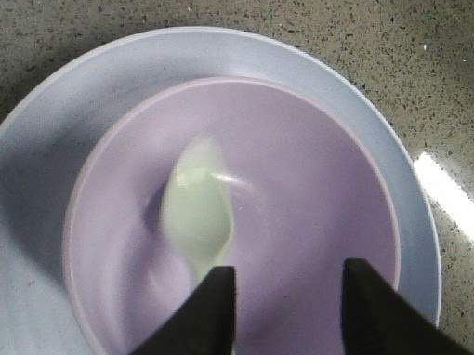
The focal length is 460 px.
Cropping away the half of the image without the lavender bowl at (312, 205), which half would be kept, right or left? right
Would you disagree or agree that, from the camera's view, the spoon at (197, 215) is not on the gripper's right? agree
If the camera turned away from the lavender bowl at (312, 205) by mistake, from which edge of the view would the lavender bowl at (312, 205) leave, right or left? right
